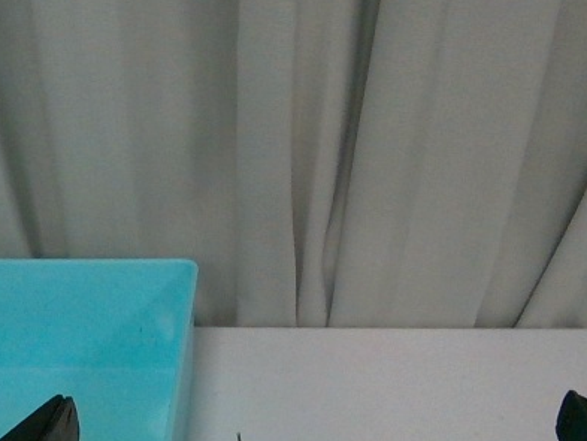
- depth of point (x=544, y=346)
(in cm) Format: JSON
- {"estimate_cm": 53.6}
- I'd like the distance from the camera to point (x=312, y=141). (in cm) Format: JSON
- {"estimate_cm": 44.8}
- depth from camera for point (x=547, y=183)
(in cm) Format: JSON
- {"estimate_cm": 49.2}
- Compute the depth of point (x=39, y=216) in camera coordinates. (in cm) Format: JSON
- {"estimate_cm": 48.0}
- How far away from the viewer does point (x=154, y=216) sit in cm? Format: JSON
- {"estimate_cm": 48.3}
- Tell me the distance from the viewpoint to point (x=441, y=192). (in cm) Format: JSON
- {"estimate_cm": 47.3}
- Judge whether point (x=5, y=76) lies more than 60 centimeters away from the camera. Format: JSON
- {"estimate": false}
